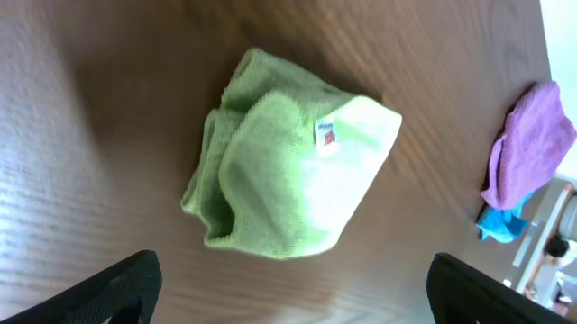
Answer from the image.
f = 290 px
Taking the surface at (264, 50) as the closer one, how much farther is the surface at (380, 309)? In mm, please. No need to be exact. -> 225 mm
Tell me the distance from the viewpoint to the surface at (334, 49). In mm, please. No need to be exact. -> 227 mm
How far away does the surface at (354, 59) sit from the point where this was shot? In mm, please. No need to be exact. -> 244 mm
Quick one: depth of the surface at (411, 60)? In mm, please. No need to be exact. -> 291 mm
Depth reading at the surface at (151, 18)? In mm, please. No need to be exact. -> 148 mm
